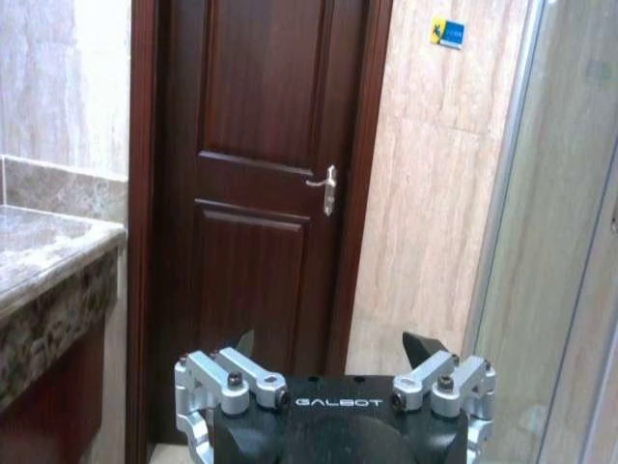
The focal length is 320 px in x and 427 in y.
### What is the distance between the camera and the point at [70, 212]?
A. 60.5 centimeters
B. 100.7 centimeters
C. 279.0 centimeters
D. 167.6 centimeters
B

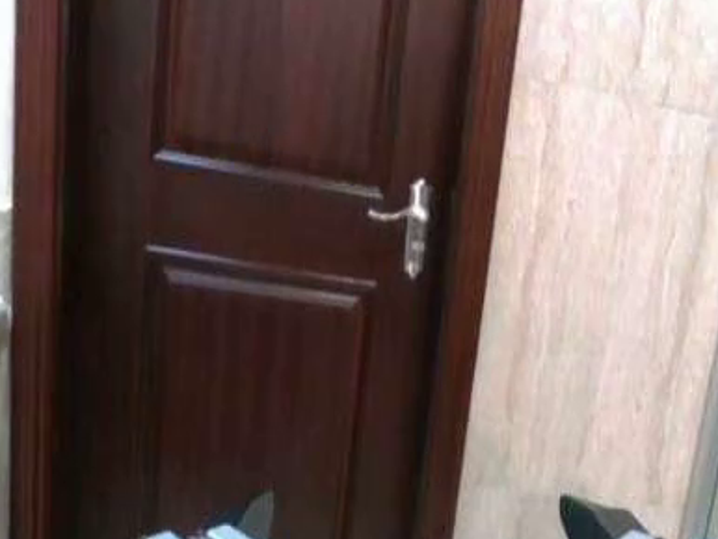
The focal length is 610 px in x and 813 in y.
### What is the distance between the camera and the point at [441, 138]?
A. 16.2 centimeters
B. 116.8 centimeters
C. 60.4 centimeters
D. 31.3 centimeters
B

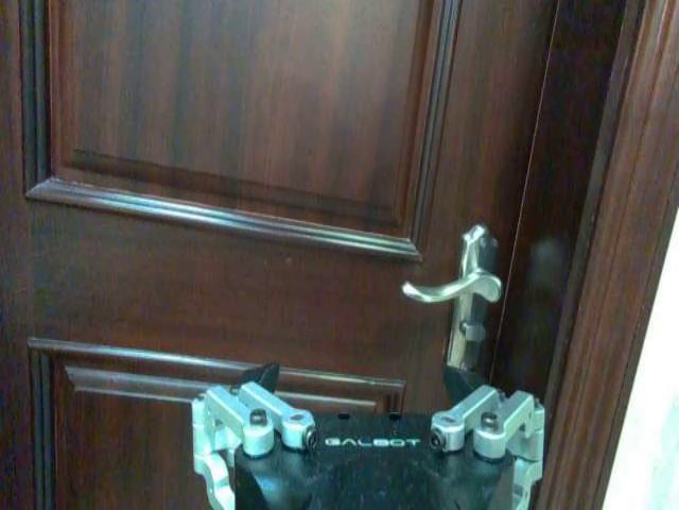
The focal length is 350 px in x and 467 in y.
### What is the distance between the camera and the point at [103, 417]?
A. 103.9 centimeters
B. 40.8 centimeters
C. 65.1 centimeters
B

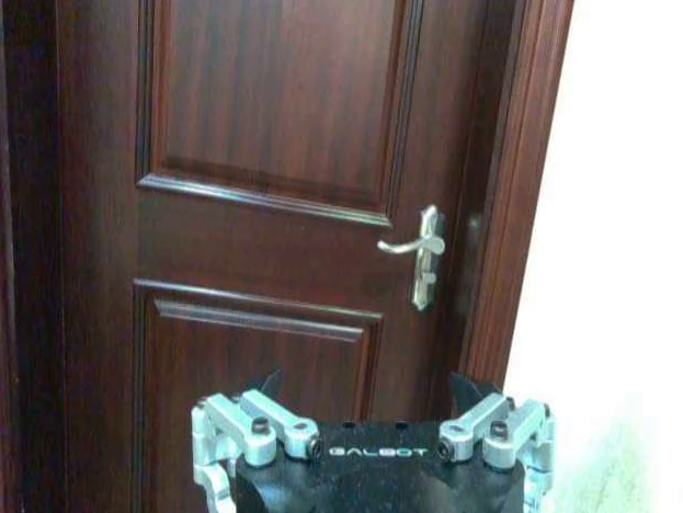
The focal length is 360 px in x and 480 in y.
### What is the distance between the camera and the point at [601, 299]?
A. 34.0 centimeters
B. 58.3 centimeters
B

